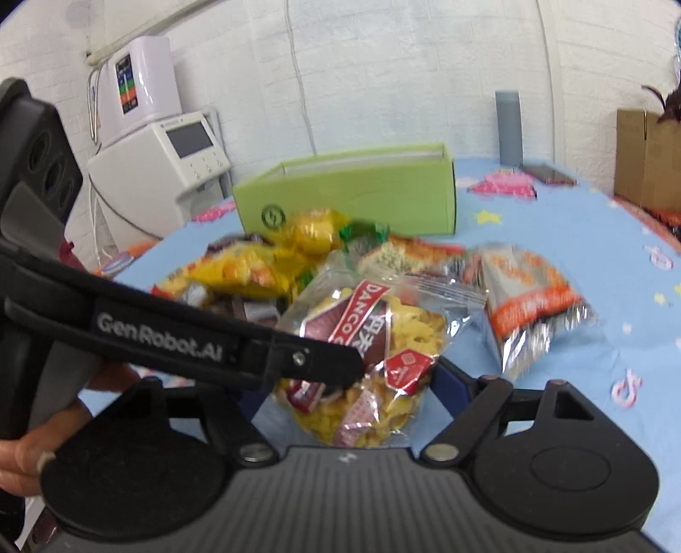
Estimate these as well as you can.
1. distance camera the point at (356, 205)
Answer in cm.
36.5 centimeters
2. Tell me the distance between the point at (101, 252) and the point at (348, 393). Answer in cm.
121.5 centimeters
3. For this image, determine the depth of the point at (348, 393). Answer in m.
0.120 meters
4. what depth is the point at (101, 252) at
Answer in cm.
89.9 centimeters
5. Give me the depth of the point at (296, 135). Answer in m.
0.831 meters
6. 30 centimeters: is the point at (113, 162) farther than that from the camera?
yes
